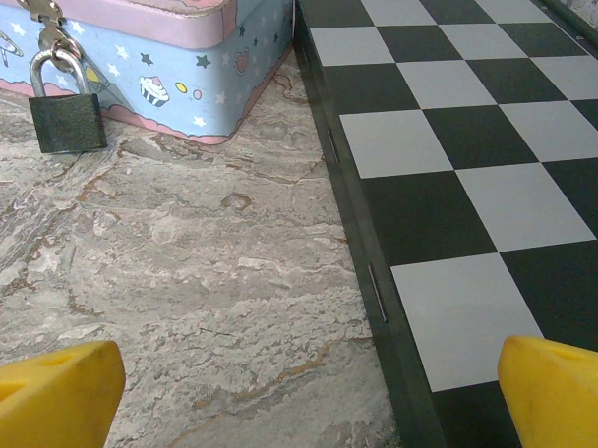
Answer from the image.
Is the black-and-white chessboard at [464, 124] hovering to the left of the claw?
[A] No
[B] Yes
A

Someone wants to drag the black-and-white chessboard at [464, 124] to the small dark padlock at [66, 119]. Do they drag it right or left in the picture?
[A] right
[B] left
B

In the image, to move the black-and-white chessboard at [464, 124] to the pastel blue-pink tin at [160, 45], is the direction down or up?
[A] down
[B] up
B

In the picture, do the jaws of the gripper sit to the left or to the right of the pastel blue-pink tin at [160, 45]?
[A] left
[B] right
B

